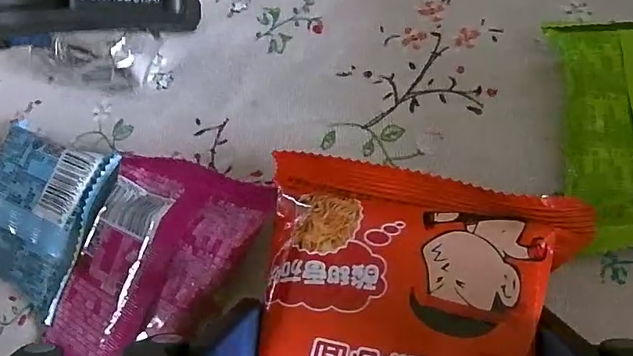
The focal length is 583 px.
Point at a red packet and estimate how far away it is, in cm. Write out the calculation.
Pixel: (410, 317)
Edge pixels: (263, 315), (536, 354)
Span in pixels = √((536 - 263)² + (354 - 315)²) = 276 px
True span ≈ 6.0 cm
Distance = focal length · true span / span in pixels = 583 · 6.0 / 276 = 12.7 cm
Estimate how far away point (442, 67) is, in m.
0.206
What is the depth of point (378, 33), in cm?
21.8
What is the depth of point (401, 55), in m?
0.211
